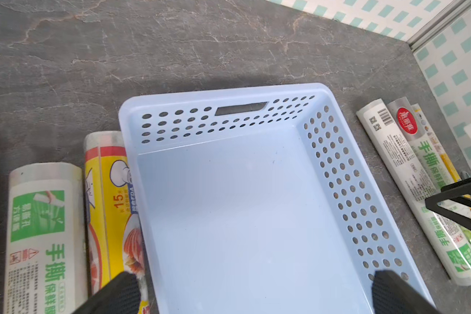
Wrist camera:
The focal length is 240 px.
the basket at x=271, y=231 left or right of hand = Right
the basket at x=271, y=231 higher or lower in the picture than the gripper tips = Higher
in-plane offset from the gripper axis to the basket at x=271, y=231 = Right by 3 centimeters and down by 13 centimeters
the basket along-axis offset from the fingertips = 16 centimeters
